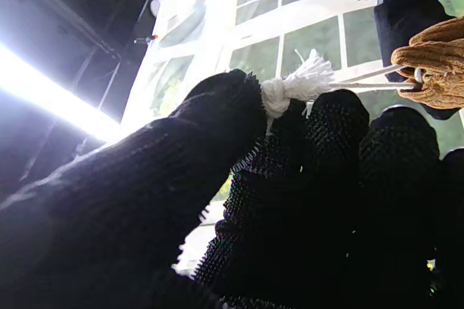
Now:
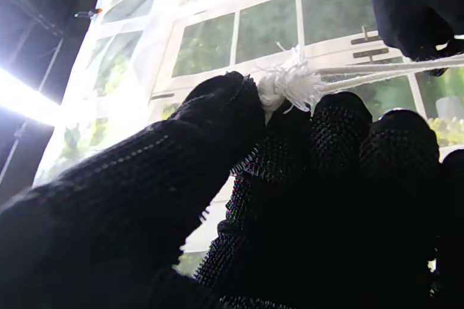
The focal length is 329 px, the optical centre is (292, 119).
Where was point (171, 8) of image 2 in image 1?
[220, 33]
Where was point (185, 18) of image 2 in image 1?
[232, 42]
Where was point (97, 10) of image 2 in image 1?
[153, 36]
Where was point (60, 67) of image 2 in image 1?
[118, 88]
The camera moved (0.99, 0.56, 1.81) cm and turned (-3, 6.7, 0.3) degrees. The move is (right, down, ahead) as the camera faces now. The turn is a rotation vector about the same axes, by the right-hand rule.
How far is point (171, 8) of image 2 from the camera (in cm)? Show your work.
Match in image 1: (220, 33)
Lens distortion: small
Corrected for the turn = (220, 33) rotated by (3, -6.7, -0.3) degrees = (176, 12)
Disparity in x = 176 − 171 = 5 px, too small to triangulate
Estimated depth ≈ 95.0 cm
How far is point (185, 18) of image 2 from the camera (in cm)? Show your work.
Match in image 1: (232, 42)
Lens distortion: small
Corrected for the turn = (232, 42) rotated by (3, -6.7, -0.3) degrees = (190, 21)
Disparity in x = 190 − 185 = 5 px, too small to triangulate
Estimated depth ≈ 90.5 cm
